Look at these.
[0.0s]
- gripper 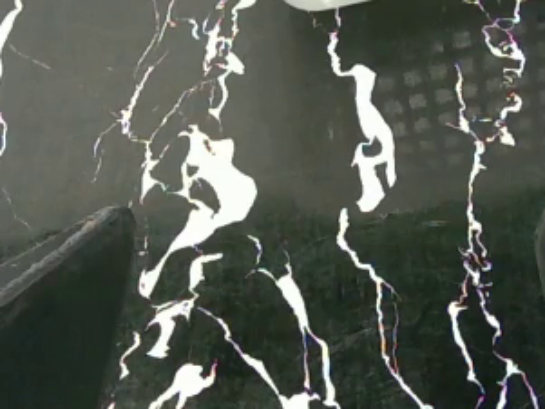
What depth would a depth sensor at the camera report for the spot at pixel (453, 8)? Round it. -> 9 inches
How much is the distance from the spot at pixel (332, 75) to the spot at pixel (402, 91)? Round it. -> 1 inch
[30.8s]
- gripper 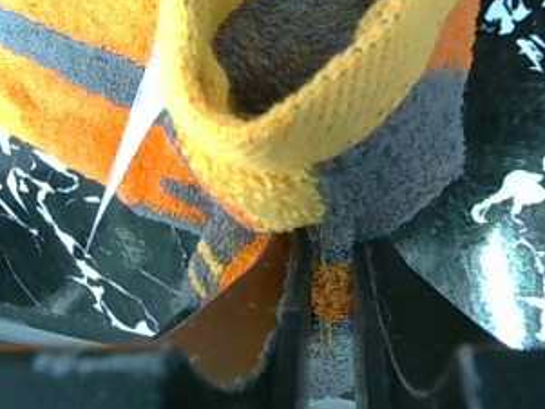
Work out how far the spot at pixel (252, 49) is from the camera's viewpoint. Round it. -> 5 inches
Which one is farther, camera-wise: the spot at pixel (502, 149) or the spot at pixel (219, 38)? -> the spot at pixel (502, 149)
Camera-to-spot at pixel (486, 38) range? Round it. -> 5 inches
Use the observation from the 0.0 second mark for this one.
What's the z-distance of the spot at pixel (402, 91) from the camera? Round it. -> 9 inches
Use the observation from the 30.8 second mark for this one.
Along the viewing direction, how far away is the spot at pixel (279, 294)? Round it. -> 4 inches
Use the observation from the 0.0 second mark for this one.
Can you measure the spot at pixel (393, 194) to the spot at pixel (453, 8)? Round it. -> 3 inches
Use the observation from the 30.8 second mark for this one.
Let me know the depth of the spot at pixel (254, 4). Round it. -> 5 inches
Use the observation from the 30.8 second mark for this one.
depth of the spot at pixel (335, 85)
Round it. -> 4 inches
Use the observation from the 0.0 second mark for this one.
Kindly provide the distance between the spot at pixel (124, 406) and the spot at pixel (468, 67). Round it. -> 6 inches
